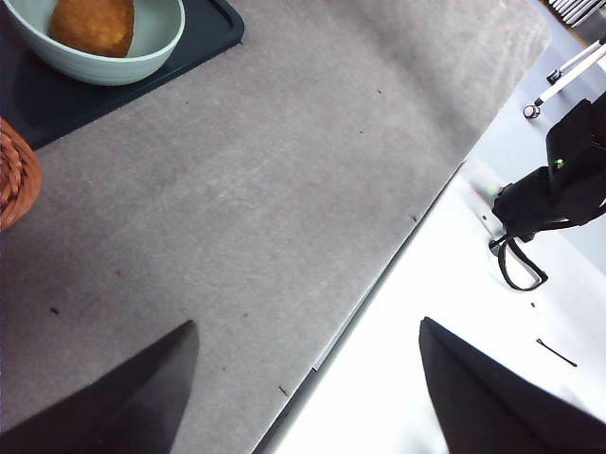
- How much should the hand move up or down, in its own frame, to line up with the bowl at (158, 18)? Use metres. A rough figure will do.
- up by 0.11 m
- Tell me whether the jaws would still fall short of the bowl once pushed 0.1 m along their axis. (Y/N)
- Y
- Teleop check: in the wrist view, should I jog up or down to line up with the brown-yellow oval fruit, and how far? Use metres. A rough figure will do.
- up by 0.10 m
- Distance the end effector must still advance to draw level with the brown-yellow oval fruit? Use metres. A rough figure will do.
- 0.23 m
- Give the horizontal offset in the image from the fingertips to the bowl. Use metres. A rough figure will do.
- left by 0.13 m
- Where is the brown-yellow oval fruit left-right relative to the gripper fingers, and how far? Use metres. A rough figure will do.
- left by 0.16 m
